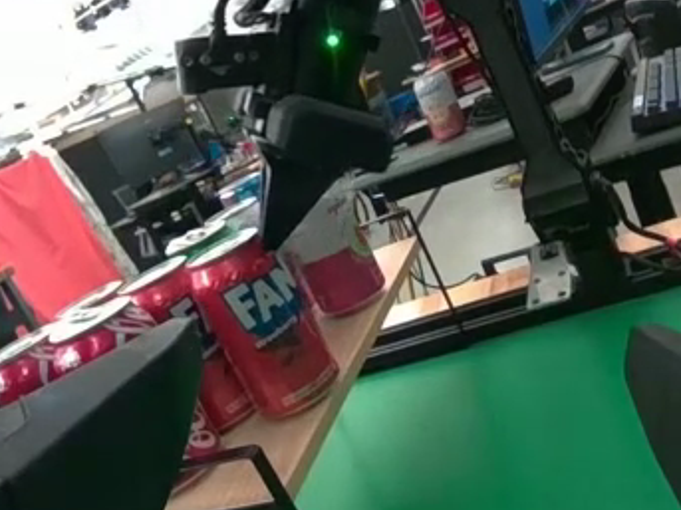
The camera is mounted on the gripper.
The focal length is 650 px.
The vertical direction in the image that takes the gripper away from the Coca-Cola can at pixel (18, 366) is up.
To avoid the Coca-Cola can at pixel (18, 366), the gripper should sidestep right.
Horizontally in the image, the red Coke can at pixel (159, 290) is, relative to the Coca-Cola can at pixel (18, 366), to the right.
